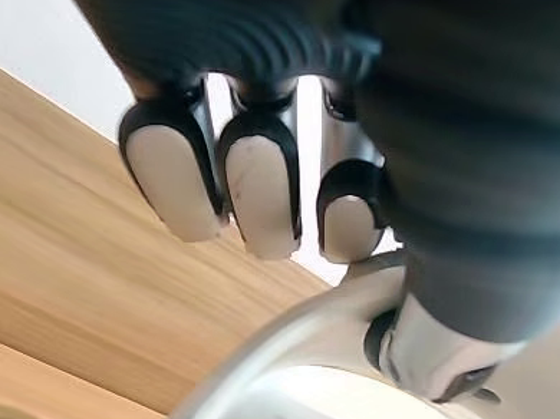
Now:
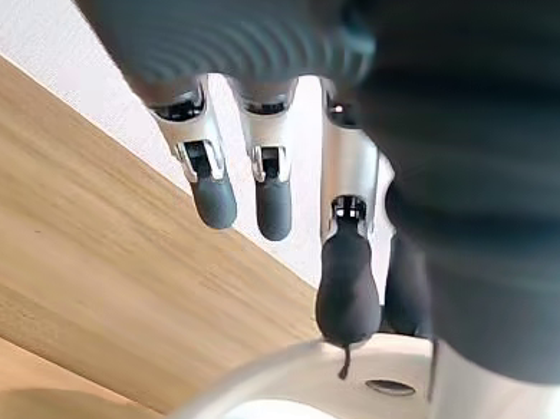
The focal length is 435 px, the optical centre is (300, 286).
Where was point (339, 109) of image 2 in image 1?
on the gripper
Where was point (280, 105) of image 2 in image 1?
on the gripper
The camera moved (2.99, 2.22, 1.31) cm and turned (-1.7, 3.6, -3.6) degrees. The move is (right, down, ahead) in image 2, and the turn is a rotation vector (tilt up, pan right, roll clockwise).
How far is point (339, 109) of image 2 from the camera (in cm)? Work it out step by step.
Match in image 1: it moves with the camera, so can't triangulate
Depth by eye ≈ 8.9 cm
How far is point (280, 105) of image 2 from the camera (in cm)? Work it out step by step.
Match in image 1: it moves with the camera, so can't triangulate
Depth by eye ≈ 10.2 cm
